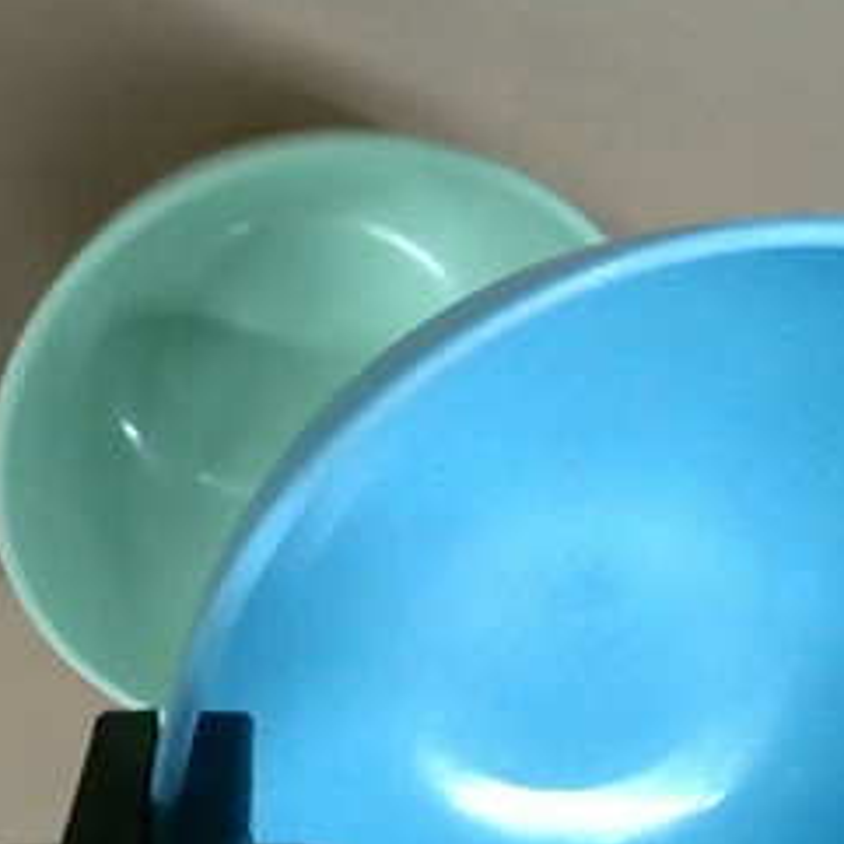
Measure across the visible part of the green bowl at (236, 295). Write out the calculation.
Actual size ≈ 11.6 cm
Edge pixels: (16, 586), (435, 144)
Size in the image = √((435 − 16)² + (586 − 144)²) = 609 px
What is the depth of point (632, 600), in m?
0.18
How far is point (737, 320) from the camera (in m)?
0.16
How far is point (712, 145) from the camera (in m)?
0.31
